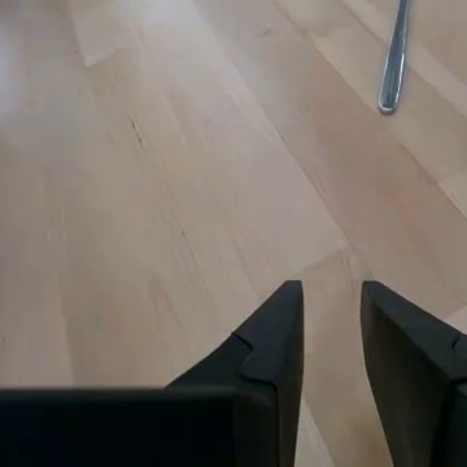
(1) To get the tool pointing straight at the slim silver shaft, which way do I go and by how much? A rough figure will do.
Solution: Shift it 5 centimetres right and 6 centimetres up.
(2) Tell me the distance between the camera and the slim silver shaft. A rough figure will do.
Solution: Its depth is about 24 centimetres.
